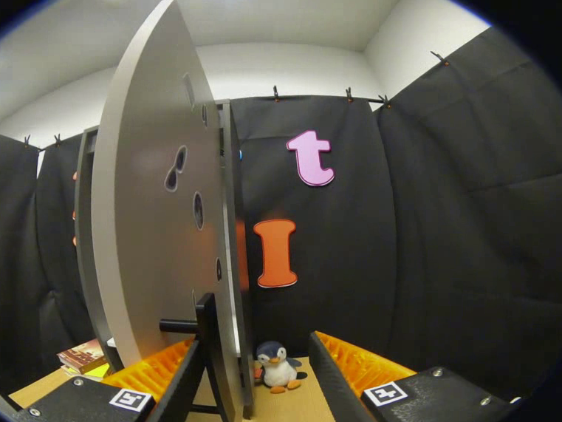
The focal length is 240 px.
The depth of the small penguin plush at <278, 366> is 57.9 cm.
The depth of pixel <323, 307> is 90.2 cm.
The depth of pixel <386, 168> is 98.1 cm.
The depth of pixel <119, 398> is 4.7 cm.
